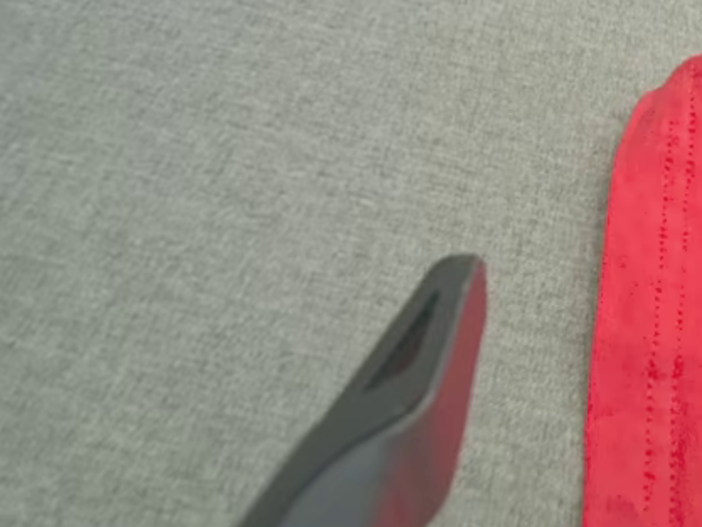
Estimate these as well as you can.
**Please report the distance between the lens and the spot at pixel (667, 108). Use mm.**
194 millimetres, roughly.

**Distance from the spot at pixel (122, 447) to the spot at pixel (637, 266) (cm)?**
10.3 centimetres or so.

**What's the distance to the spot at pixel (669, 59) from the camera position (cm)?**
About 22.2 centimetres.

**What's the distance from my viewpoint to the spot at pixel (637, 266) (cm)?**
I'd say 17.0 centimetres.

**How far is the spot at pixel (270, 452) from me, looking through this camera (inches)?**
It's roughly 6.1 inches from the lens.

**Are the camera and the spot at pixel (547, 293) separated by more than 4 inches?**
yes

